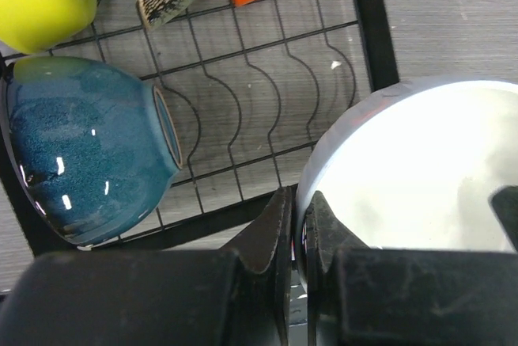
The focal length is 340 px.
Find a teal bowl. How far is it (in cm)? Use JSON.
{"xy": [89, 135], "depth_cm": 17.4}
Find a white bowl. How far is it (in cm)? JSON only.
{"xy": [446, 139], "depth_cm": 15.5}
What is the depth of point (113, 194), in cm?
18.9
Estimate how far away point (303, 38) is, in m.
0.310
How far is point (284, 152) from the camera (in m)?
0.306
